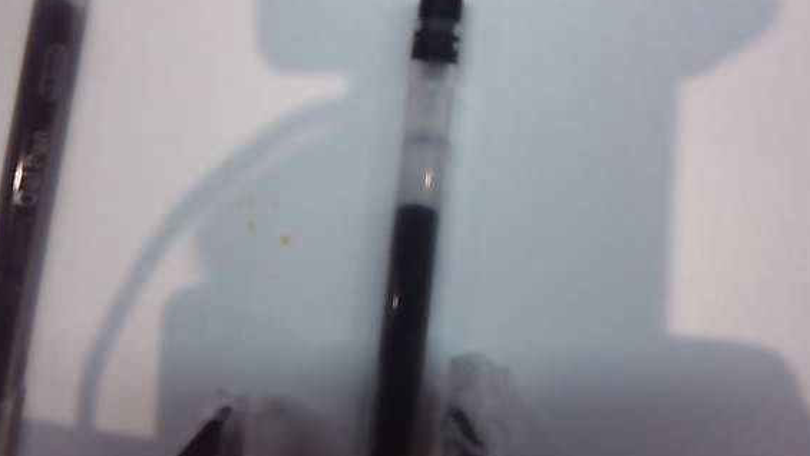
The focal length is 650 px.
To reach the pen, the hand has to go right.
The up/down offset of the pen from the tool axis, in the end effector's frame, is 1.2 centimeters up.
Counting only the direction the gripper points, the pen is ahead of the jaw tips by 2.3 centimeters.
